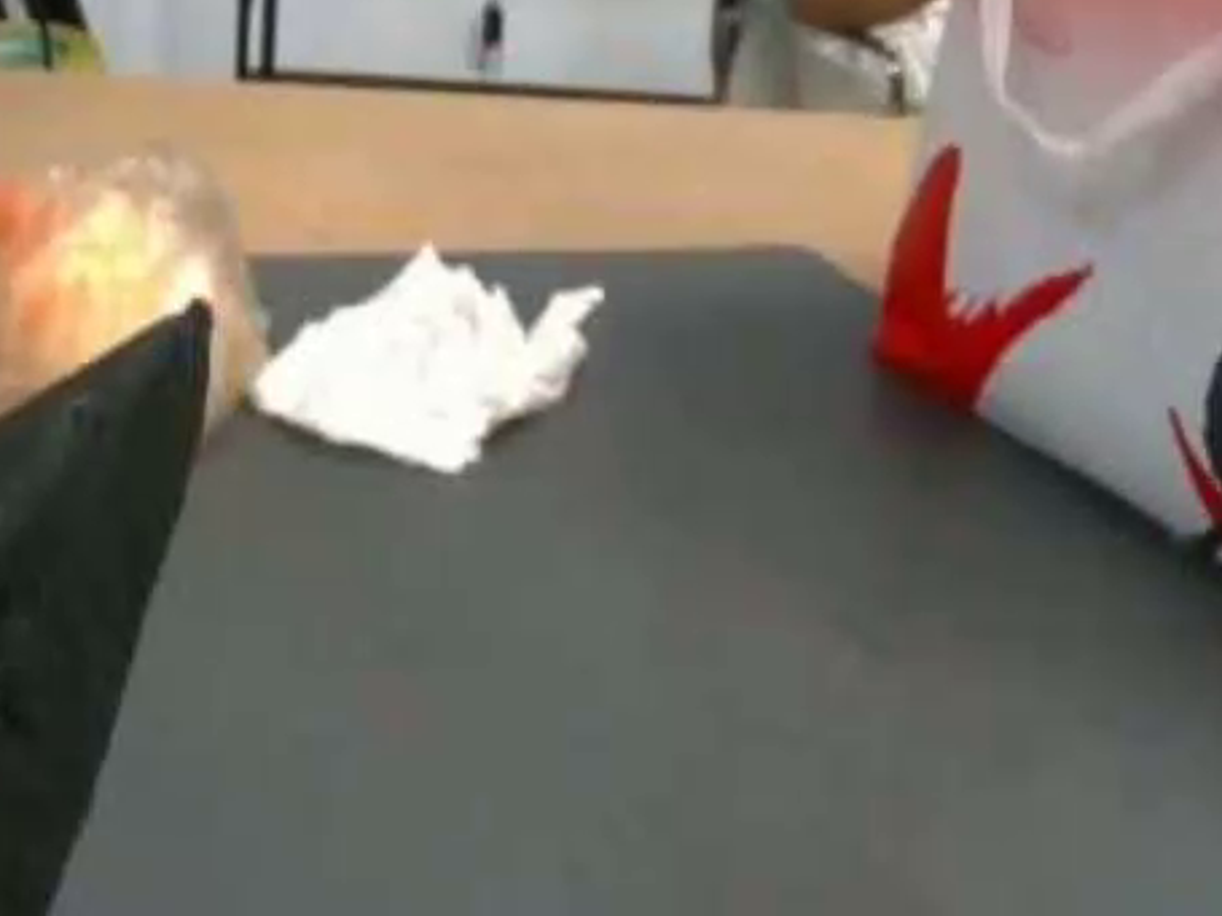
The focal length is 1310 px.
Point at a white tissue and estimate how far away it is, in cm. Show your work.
Position in the image: (420, 366)
Opposite edges: (313, 322), (564, 393)
Size in the image = sqrt((564 - 313)**2 + (393 - 322)**2) = 261 px
Physical size ~ 9.3 cm
Distance from the camera = focal length * physical size / size in the image = 1310 * 9.3 / 261 = 46.7 cm
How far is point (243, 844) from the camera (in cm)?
28.1
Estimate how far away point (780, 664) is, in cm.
37.4
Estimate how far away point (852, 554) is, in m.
0.434
